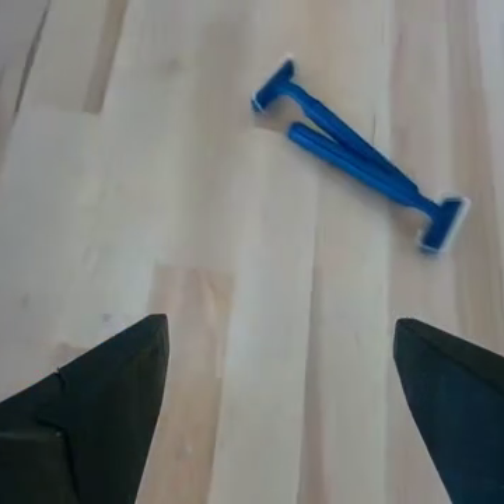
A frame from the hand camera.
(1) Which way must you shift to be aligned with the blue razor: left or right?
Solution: From what I can see, right.
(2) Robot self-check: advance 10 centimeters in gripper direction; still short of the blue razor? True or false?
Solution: True
